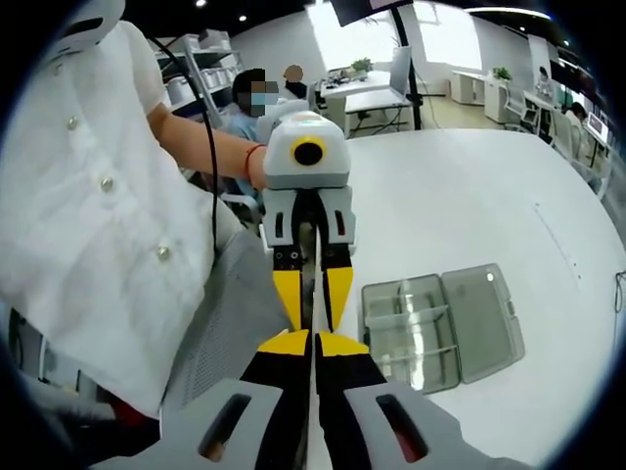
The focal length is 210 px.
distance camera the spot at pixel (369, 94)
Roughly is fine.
about 31 in
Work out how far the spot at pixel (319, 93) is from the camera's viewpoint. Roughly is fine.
about 90 in
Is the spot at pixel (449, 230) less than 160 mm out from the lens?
nope
